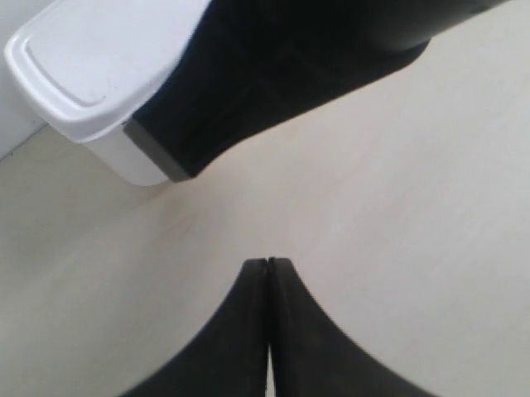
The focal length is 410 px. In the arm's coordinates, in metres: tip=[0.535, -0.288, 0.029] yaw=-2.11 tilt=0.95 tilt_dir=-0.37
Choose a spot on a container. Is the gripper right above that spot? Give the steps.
Container: at (90, 66)
Spot straight below the gripper: (300, 331)
Offset right in the picture ≈ -0.090 m
Offset up in the picture ≈ 0.119 m
Picture right, in the arm's axes = (cos(yaw), sin(yaw)) = (cos(-2.11), sin(-2.11)) = (-0.513, -0.858)
Picture up, in the arm's axes = (-sin(yaw), cos(yaw)) = (0.858, -0.513)
Move = offset right × picture right + offset up × picture up = -0.090 × (-0.513, -0.858) + 0.119 × (0.858, -0.513) = (0.148, 0.016) m
Goal = tip + move = (0.535, -0.288) + (0.148, 0.016) = (0.683, -0.272) m
Distance to move = √(0.148² + 0.016²) = 0.149 m
Lined up (within 0.02 m)? 0.149 ≥ 0.02, so no
